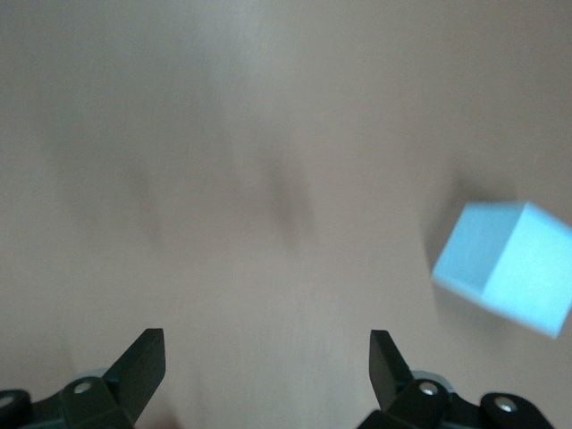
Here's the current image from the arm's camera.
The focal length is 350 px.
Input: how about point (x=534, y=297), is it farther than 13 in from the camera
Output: no
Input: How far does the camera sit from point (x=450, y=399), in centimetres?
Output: About 10.0 cm from the camera.
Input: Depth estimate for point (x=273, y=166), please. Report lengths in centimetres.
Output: About 24.8 cm.
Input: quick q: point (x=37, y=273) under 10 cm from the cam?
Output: no
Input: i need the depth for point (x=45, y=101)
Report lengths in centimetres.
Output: 22.7 cm.
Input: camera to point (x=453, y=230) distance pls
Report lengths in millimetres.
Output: Point (x=453, y=230) sits about 267 mm away.
